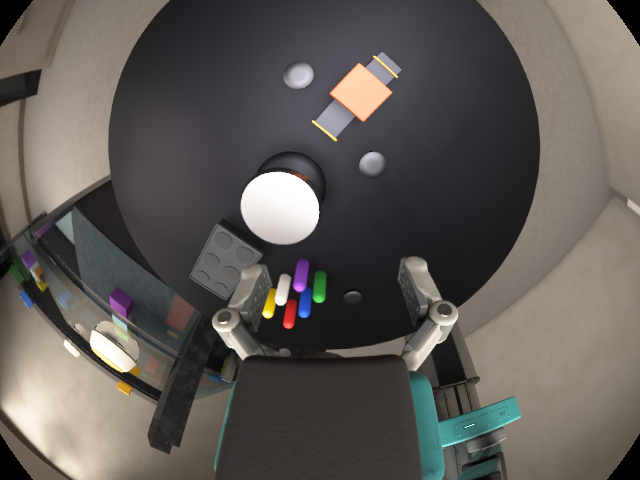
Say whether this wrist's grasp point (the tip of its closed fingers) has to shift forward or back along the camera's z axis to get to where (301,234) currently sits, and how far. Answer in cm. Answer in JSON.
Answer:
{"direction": "forward", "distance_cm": 24.9}

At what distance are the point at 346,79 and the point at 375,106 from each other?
6.2 centimetres

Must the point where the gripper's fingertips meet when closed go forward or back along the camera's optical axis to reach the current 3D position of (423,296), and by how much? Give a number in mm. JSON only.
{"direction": "back", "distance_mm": 31}

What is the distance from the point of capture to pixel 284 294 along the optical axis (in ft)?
1.69

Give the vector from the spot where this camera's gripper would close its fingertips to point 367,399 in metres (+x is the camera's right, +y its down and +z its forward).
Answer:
(0.000, 0.008, -0.090)

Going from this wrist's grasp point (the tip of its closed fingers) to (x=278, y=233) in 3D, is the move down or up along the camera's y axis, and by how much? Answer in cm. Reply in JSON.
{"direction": "up", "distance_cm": 2.8}

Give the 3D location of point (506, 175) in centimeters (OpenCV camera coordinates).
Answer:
(43.3, -15.0, 38.2)

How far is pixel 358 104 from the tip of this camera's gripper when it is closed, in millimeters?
294

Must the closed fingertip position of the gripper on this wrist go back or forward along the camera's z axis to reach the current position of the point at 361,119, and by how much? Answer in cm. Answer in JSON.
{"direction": "forward", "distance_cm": 19.5}

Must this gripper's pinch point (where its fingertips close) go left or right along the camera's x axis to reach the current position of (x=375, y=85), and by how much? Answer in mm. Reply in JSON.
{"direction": "right", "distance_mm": 77}

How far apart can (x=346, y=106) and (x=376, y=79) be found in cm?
6.6

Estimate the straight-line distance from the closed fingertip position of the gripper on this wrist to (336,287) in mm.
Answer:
482

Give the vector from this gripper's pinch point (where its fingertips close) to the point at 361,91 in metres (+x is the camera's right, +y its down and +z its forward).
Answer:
(0.056, -0.243, 0.169)

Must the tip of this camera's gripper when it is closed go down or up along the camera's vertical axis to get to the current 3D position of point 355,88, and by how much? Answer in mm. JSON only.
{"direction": "up", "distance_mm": 247}

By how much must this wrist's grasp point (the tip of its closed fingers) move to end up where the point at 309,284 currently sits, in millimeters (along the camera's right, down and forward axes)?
(-35, 100, 467)

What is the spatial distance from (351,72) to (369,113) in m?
0.07

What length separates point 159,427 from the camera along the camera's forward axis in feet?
1.48

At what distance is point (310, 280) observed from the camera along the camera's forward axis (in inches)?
22.72

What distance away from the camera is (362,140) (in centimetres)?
38.0

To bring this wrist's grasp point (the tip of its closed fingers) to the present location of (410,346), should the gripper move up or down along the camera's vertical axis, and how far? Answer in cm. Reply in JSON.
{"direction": "down", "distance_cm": 2.1}
